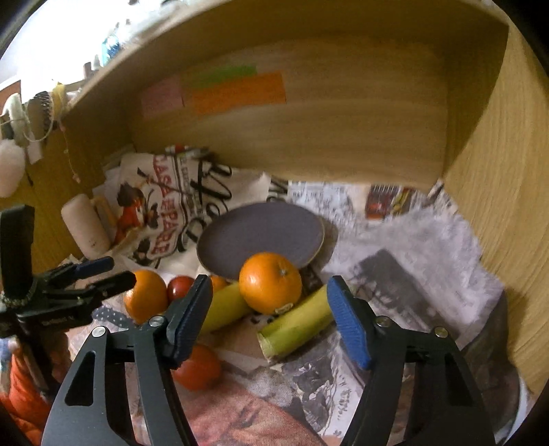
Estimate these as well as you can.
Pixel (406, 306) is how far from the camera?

7.5 inches.

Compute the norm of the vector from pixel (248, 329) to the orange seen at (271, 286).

2.6 inches.

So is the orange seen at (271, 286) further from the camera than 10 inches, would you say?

No.

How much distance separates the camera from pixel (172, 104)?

15.9 inches.

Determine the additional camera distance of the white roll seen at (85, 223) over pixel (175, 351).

10.9 inches.

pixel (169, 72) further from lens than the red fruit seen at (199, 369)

Yes.

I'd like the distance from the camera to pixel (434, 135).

10.7 inches.

